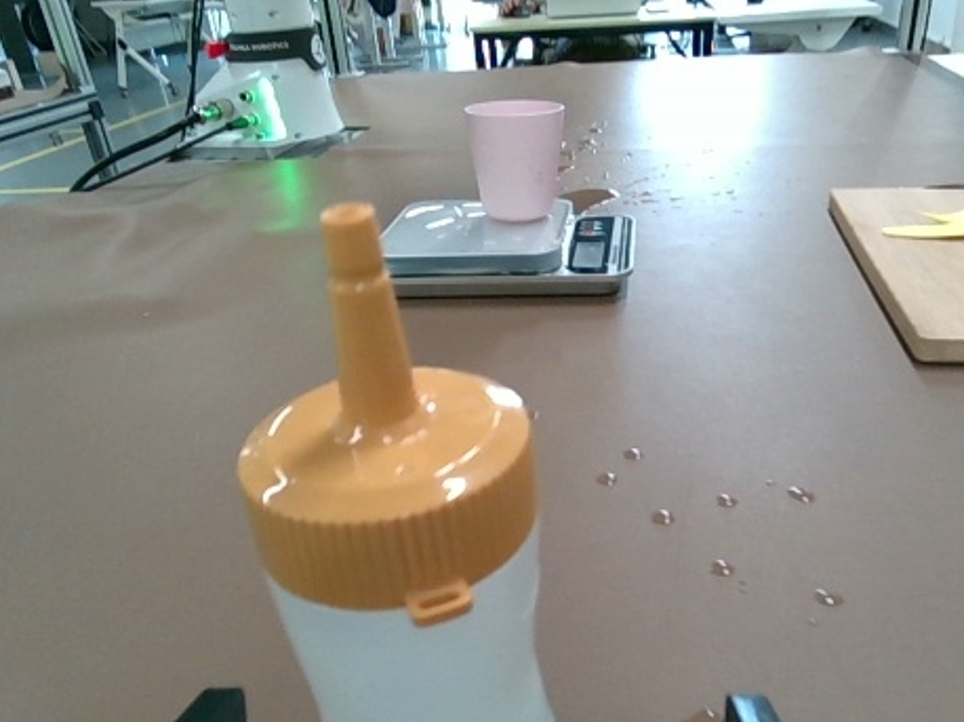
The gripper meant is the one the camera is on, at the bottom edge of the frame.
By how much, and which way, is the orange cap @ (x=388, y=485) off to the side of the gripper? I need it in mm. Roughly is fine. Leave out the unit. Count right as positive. -14
